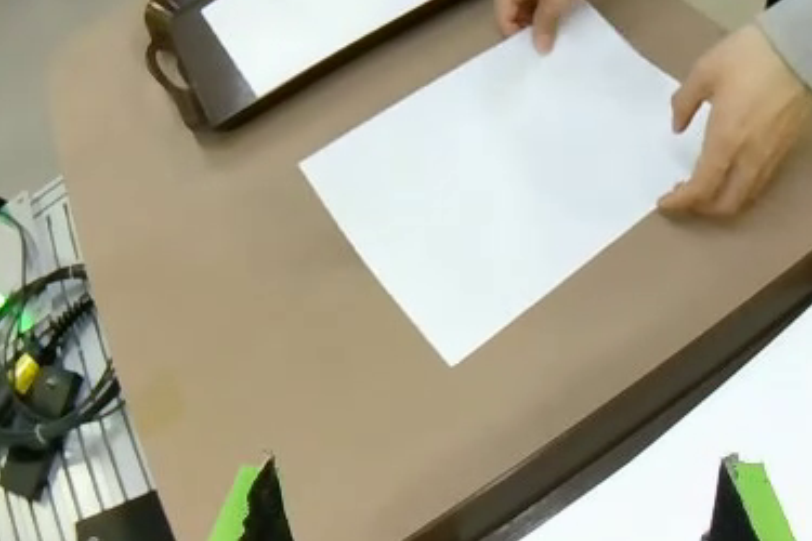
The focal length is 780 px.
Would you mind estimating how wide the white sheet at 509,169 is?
approximately 11.4 in
